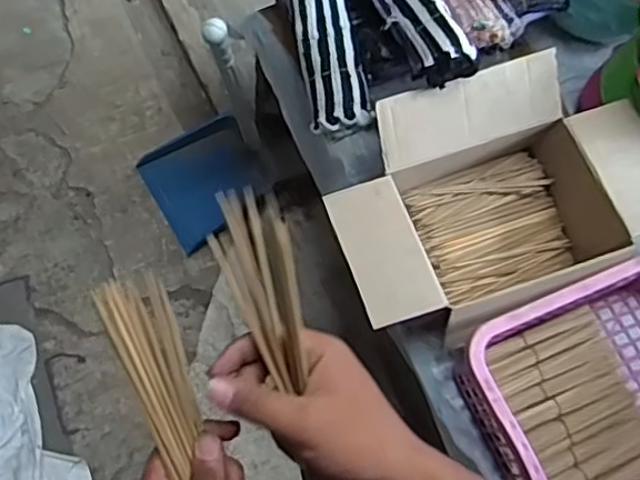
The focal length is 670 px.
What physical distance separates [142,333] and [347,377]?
126 millimetres

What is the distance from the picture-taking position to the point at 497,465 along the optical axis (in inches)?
39.74

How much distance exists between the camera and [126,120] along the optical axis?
1.52 metres

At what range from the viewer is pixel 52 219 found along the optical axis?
4.642 ft

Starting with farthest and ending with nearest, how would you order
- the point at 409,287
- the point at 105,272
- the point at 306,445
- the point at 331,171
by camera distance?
the point at 105,272, the point at 331,171, the point at 409,287, the point at 306,445

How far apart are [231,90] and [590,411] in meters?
0.76

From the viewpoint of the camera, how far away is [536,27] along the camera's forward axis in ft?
4.15

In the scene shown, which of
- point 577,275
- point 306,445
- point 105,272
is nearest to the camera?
point 306,445

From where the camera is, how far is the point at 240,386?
400mm

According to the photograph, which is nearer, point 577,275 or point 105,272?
point 577,275

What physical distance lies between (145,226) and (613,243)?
2.962 ft

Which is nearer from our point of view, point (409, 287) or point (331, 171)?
point (409, 287)

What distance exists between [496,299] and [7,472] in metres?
0.92

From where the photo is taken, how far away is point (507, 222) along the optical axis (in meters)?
1.11

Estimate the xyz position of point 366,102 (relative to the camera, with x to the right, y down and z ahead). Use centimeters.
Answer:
(6.2, -20.0, 99.0)

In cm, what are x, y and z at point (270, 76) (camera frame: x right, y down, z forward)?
(-9.4, -29.7, 120.4)

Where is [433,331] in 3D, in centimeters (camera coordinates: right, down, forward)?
(16.4, 13.7, 105.3)

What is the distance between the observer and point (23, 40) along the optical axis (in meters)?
1.54

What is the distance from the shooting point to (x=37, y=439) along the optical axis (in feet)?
4.04

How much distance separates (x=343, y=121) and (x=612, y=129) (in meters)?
0.41

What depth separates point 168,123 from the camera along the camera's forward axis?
1568 millimetres

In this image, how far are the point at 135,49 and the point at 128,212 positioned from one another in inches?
17.95

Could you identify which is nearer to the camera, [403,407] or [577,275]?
[577,275]
